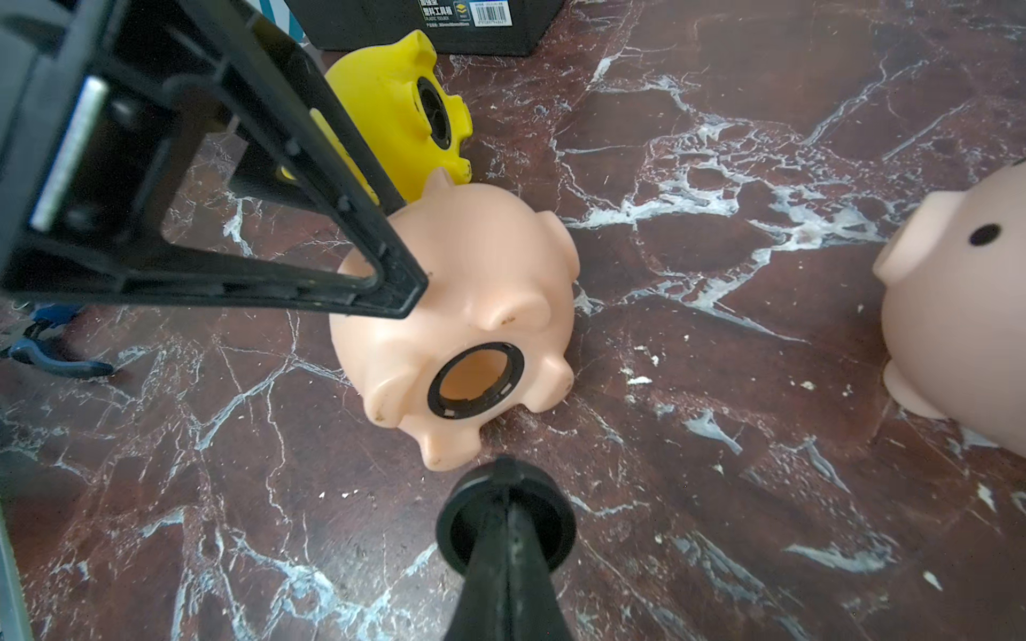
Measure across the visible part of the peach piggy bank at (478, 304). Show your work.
Actual span ≈ 10.3 cm
Opposite edges: (404, 430), (534, 211)
Span in the image = √((534 - 404)² + (430 - 211)²) = 255 px
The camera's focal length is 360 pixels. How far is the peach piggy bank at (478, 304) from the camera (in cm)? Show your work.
Distance from the camera = focal length · actual span / span in the image = 360 · 10.3 / 255 = 14.5 cm
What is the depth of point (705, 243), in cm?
22.5
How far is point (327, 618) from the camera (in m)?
0.18
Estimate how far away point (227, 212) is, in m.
0.37
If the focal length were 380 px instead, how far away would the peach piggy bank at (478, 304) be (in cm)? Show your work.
Distance from the camera = focal length · actual span / span in the image = 380 · 10.3 / 255 = 15.3 cm
